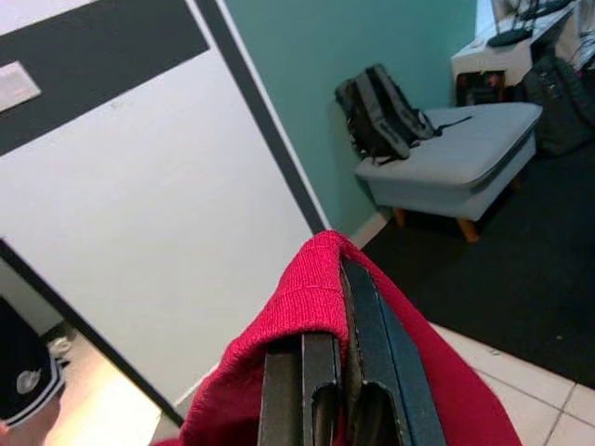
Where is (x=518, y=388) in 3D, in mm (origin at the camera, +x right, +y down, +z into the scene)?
(549, 427, 935)

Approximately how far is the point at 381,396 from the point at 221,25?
4.143ft

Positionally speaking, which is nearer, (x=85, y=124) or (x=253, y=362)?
(x=253, y=362)

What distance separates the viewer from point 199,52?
111.7cm

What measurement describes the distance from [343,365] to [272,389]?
14 millimetres

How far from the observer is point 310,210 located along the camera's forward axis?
142.7 centimetres

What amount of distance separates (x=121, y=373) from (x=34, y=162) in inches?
25.90

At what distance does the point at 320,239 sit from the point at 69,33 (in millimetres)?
1111

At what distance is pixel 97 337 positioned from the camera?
3.559 feet

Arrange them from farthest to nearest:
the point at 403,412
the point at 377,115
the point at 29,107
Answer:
the point at 377,115
the point at 29,107
the point at 403,412

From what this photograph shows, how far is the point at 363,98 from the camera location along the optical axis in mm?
1353

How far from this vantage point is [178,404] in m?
1.234

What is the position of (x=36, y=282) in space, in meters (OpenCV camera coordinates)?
(-0.685, 0.168, 0.980)

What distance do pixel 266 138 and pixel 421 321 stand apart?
1219 millimetres

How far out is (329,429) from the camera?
0.206 ft

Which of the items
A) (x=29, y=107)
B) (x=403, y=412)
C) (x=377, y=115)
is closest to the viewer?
(x=403, y=412)

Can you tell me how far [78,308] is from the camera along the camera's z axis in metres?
1.037

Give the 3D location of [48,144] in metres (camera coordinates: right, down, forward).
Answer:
(-0.627, -0.185, 0.940)

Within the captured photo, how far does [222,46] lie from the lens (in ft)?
3.782

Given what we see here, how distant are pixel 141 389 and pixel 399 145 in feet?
3.889

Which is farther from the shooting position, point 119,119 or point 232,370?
point 119,119

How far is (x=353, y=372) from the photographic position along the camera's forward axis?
0.223 ft
